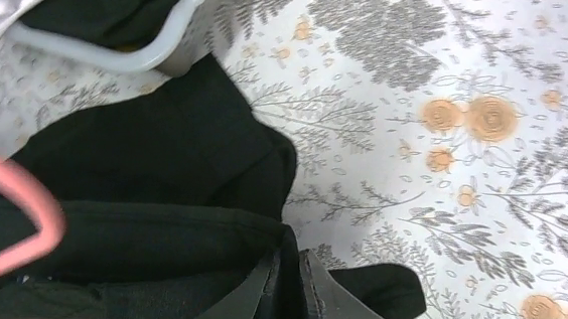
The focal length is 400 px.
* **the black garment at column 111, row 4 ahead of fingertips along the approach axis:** 167 millimetres.
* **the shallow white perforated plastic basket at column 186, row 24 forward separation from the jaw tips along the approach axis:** 169 millimetres.
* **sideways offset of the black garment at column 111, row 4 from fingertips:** 111 millimetres to the left.
